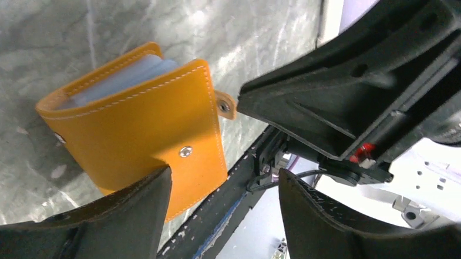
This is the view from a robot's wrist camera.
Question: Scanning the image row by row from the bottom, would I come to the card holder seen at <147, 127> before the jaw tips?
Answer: Nope

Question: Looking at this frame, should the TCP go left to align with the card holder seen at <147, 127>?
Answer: Yep

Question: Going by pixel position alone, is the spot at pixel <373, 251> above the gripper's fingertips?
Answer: Nope

